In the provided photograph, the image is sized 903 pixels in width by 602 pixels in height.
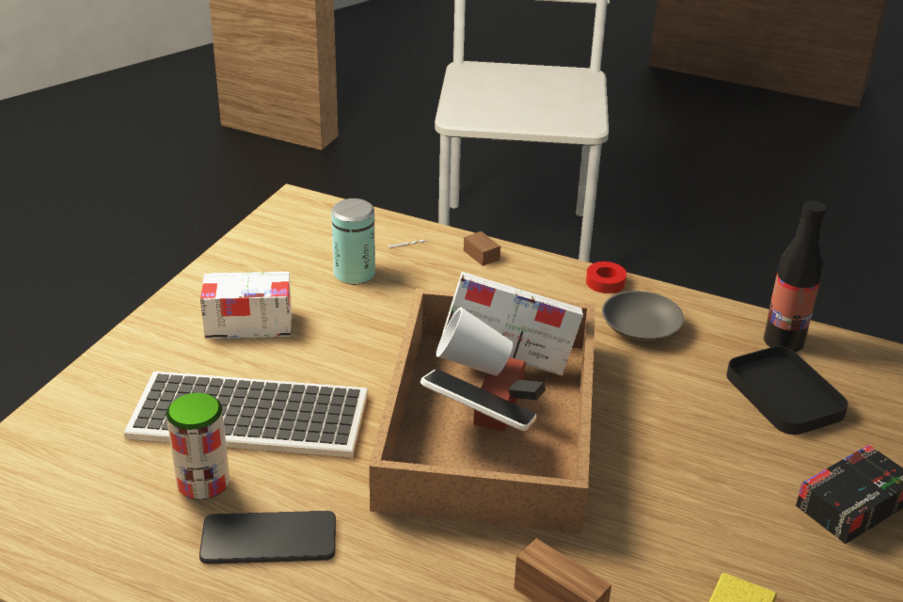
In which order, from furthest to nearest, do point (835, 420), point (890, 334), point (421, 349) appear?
point (890, 334) → point (421, 349) → point (835, 420)

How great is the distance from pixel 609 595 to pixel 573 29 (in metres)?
3.715

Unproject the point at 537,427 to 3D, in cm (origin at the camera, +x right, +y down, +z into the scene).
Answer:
(11.5, 16.9, 158.6)

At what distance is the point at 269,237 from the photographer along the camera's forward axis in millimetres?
1967

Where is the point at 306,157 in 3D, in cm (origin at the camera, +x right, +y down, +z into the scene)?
(-46.5, -45.9, 379.8)

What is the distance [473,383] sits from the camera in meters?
1.660

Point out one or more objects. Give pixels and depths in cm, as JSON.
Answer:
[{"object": "box", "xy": [521, 320], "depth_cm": 163.1}, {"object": "cup", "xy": [474, 344], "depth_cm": 156.1}]

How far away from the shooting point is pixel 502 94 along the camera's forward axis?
3144 millimetres

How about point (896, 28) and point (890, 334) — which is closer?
point (890, 334)

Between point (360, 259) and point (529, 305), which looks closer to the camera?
point (529, 305)

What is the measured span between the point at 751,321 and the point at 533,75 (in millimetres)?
1599

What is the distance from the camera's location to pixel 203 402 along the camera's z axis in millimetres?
1428

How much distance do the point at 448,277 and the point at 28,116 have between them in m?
2.605

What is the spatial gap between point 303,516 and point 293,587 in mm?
104

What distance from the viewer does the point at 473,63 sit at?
330.5 cm

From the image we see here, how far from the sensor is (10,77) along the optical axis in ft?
13.364

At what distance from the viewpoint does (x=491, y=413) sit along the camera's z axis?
1490mm

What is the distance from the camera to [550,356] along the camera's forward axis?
64.65 inches
